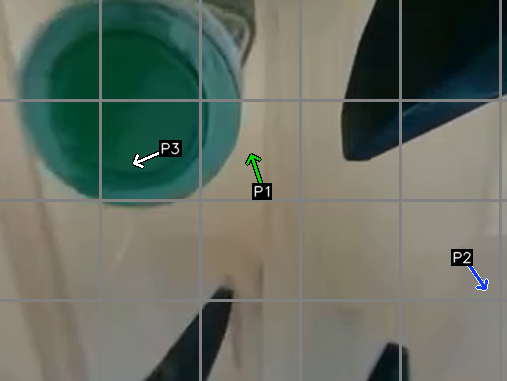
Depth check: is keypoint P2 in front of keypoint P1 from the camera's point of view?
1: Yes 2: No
2
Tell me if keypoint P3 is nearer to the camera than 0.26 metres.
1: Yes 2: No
1
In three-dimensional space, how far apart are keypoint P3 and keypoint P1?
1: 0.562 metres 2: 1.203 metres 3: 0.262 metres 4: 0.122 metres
4
